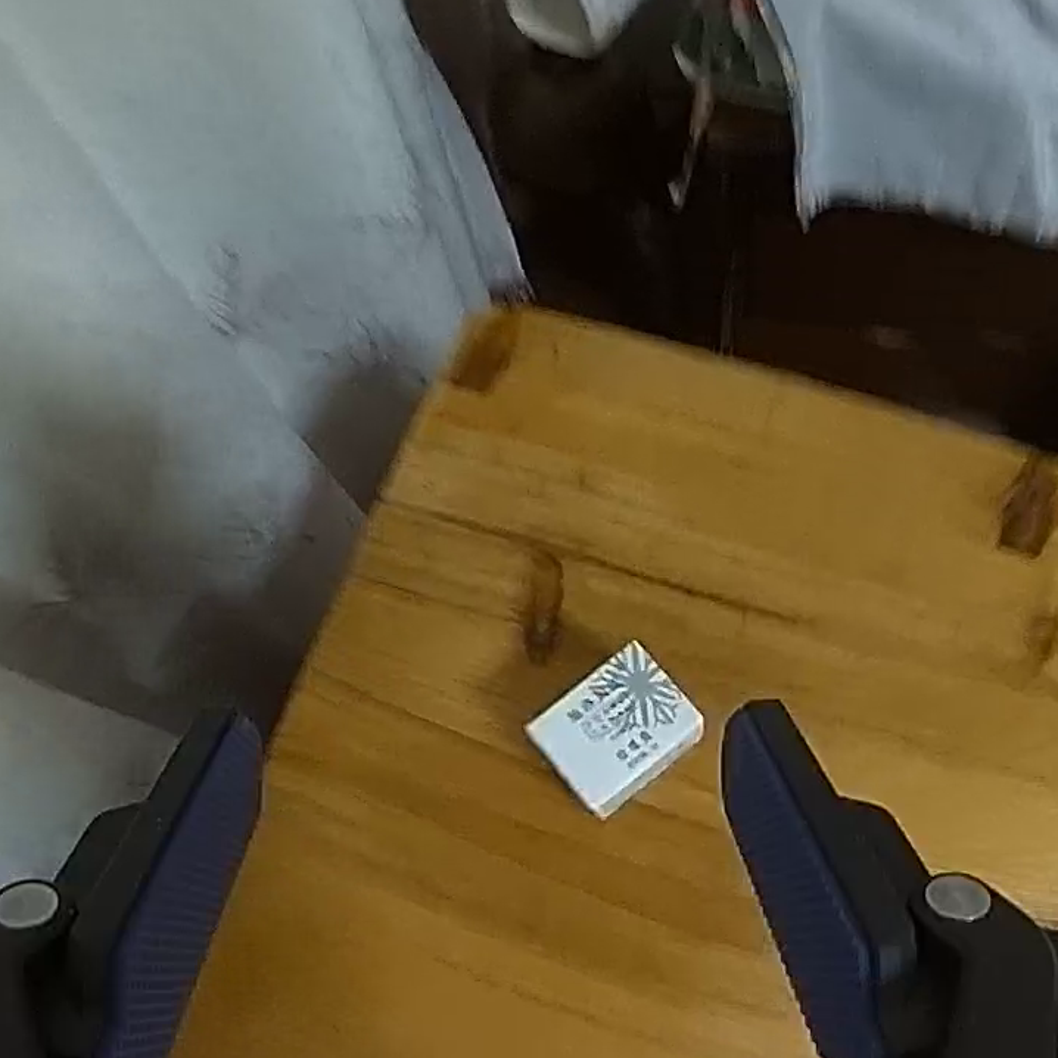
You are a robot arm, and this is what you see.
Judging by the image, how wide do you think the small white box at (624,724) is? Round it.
4 centimetres
